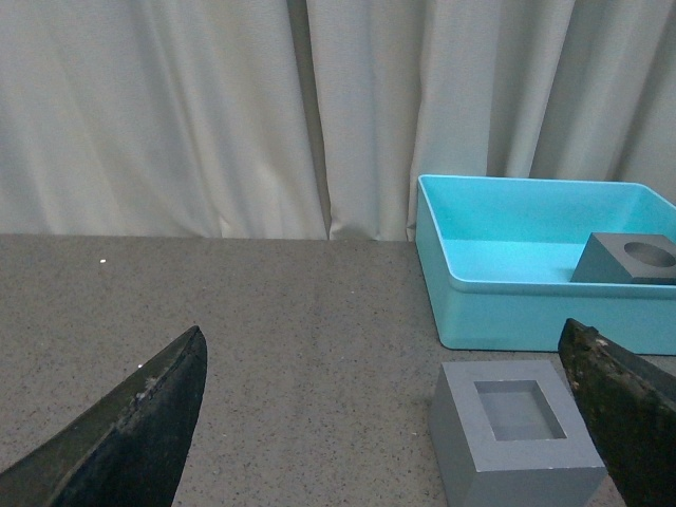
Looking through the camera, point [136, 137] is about 55 centimeters away.
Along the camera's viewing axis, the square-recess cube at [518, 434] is 31 centimeters out.
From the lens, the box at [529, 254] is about 62 centimeters away.
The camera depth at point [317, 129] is 55 centimeters.
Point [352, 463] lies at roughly 35 centimeters from the camera.
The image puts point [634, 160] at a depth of 62 centimeters.
